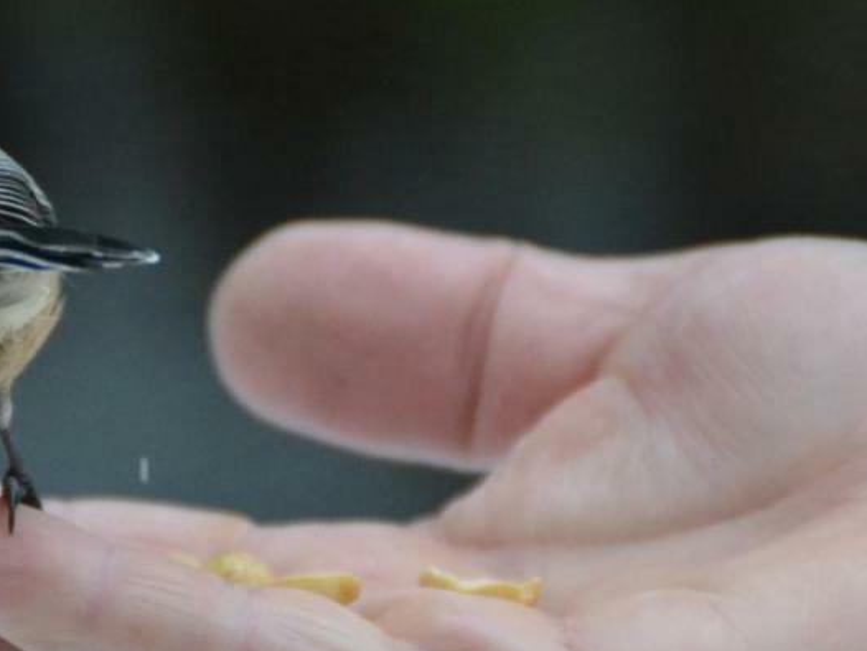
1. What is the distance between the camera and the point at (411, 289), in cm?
36.9 cm
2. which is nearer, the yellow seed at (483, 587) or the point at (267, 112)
the yellow seed at (483, 587)
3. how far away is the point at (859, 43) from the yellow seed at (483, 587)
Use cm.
13.3 cm
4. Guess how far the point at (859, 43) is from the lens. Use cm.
39.8 cm
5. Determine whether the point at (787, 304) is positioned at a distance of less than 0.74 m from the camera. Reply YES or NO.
YES
